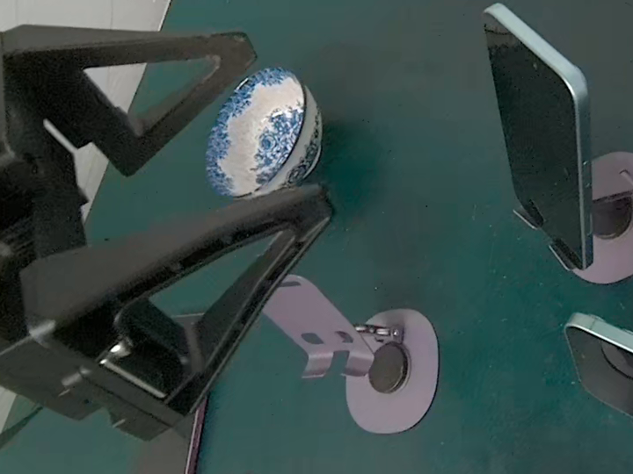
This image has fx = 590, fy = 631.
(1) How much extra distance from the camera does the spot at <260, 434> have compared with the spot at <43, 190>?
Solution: 303 millimetres
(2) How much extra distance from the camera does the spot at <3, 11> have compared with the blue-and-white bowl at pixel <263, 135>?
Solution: 175 millimetres
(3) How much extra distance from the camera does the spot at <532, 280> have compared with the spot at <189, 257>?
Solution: 203 millimetres
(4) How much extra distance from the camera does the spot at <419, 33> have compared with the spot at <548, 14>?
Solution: 96 millimetres
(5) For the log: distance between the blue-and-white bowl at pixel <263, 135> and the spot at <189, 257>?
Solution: 435 millimetres
